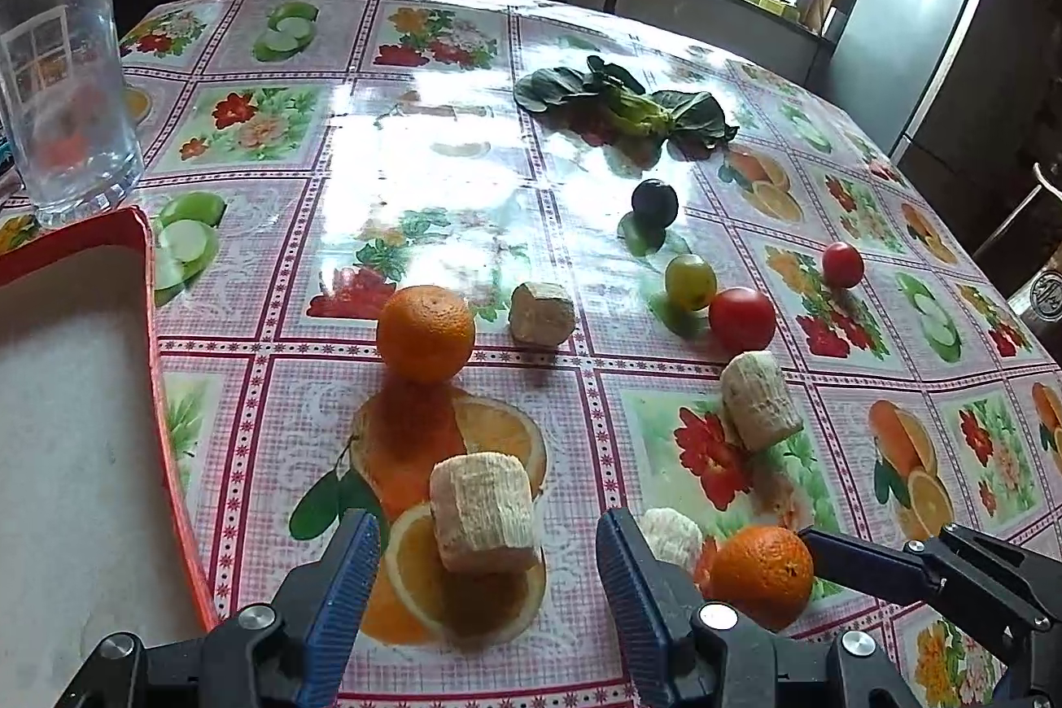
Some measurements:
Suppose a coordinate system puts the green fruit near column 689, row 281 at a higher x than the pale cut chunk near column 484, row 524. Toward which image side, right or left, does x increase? Right.
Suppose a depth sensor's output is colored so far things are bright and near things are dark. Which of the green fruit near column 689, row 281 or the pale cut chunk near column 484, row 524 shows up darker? The pale cut chunk.
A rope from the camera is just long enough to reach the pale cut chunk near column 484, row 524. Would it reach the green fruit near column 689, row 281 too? No.
